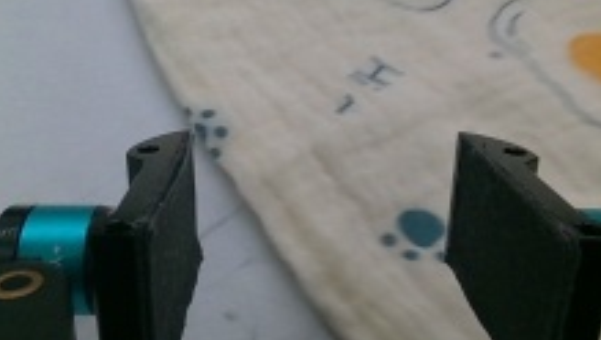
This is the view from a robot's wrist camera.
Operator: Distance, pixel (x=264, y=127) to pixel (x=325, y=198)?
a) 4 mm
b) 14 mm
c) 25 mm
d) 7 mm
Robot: c
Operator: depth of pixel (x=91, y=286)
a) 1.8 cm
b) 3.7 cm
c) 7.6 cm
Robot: c
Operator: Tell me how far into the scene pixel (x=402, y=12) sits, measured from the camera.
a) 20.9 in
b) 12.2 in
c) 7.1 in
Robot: c
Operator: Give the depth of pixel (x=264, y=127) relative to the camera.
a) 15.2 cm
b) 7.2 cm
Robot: a
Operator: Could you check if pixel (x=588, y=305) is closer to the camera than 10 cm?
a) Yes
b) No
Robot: a
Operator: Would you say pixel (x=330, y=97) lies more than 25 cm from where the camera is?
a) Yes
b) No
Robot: b
